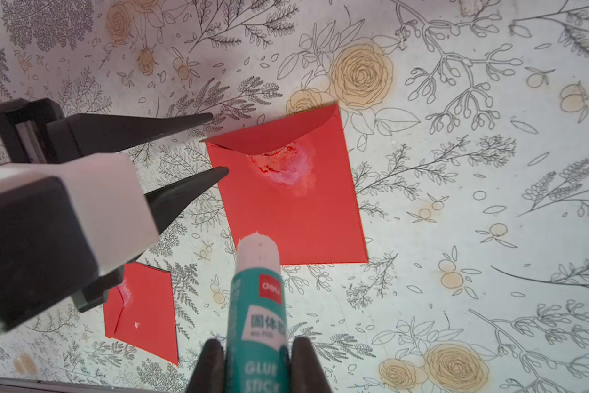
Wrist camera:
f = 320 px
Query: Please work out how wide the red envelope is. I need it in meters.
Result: ~0.107 meters.
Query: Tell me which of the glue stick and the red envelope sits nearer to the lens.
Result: The glue stick.
